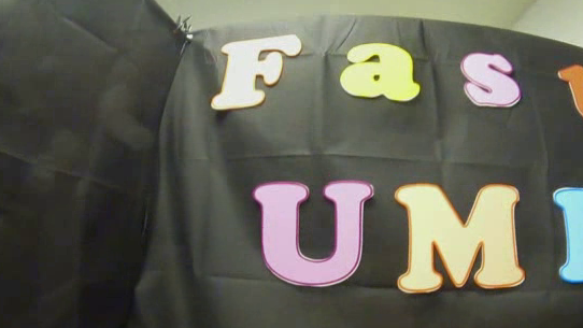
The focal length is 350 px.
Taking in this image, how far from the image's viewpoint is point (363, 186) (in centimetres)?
83.3

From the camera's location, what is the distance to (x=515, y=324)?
2.062 ft

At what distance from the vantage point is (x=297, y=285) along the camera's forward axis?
2.581 ft

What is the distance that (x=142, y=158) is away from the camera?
0.962 m

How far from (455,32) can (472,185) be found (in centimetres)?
60.2

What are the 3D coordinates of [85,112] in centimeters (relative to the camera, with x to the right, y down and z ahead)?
(-48.3, -16.9, 70.6)

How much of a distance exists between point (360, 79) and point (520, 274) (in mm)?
742

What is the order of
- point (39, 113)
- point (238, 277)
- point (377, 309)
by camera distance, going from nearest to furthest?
1. point (39, 113)
2. point (377, 309)
3. point (238, 277)

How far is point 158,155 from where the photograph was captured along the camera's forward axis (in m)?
1.047

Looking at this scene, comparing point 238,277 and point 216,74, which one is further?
point 216,74

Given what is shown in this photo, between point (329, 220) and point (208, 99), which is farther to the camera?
point (208, 99)

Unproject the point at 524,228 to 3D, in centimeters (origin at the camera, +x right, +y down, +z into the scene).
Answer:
(59.3, 14.9, 70.9)

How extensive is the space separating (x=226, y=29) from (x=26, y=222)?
3.456 ft

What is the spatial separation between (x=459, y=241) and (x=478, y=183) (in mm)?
179

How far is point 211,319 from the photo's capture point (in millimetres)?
816

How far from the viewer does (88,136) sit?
0.719 meters

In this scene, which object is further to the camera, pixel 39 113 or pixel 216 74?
pixel 216 74

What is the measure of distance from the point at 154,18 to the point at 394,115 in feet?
2.774

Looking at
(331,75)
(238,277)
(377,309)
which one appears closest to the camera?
(377,309)

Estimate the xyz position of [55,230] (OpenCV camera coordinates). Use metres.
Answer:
(-0.495, 0.126, 0.578)

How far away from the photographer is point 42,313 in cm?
47.9

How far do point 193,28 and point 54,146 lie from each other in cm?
98.3

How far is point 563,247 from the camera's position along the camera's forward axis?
65.6 centimetres
